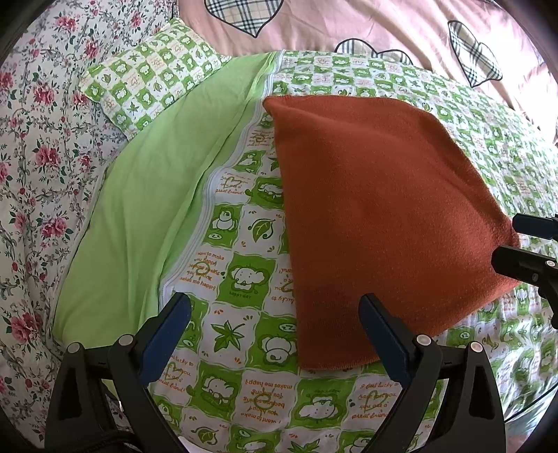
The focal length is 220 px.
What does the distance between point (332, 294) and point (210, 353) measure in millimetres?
101

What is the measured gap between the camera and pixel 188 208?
0.686 ft

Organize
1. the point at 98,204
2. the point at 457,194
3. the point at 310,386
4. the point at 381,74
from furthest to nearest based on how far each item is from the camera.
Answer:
the point at 381,74, the point at 98,204, the point at 457,194, the point at 310,386

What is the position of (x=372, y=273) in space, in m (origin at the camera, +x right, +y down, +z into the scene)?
(0.066, 0.027, 0.134)

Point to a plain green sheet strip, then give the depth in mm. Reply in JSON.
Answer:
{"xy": [145, 216], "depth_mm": 220}

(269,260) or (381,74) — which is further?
(381,74)

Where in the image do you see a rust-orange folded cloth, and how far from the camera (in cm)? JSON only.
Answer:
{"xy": [379, 216], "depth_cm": 15.0}

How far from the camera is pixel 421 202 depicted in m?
0.15

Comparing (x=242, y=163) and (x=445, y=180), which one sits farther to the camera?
(x=242, y=163)

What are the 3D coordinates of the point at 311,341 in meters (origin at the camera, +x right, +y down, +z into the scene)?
(0.024, 0.072, 0.130)

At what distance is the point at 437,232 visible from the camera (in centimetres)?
13.6

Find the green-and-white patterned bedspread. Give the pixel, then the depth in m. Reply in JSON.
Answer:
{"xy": [243, 278], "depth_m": 0.172}

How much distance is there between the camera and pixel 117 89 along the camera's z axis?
0.27m

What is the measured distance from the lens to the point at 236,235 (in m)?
0.19

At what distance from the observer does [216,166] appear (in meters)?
0.24

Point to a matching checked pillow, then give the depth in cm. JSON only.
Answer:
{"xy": [149, 87], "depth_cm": 31.9}

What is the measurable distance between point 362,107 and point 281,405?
0.32 meters

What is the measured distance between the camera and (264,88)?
0.33 m

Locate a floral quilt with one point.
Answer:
(35, 156)

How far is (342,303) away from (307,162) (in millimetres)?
124

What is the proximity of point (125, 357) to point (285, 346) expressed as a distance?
11.2 cm

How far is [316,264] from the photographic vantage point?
150mm
